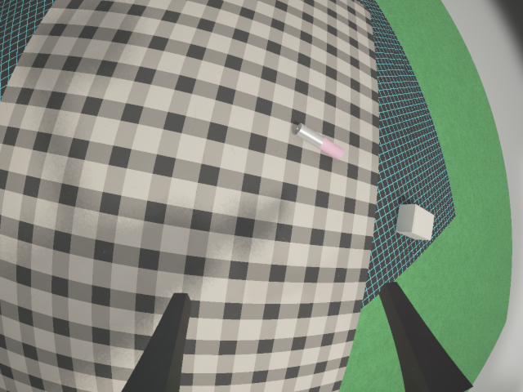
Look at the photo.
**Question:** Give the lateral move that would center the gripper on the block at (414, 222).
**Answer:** right by 13.9 cm

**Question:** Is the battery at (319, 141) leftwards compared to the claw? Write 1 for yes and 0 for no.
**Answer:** 0

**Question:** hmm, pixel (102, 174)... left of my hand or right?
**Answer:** left

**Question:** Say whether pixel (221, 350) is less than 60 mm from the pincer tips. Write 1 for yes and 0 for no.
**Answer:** 0

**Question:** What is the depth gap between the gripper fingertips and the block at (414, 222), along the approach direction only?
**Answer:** 9.9 cm

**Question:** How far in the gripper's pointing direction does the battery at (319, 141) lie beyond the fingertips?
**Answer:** 11.8 cm

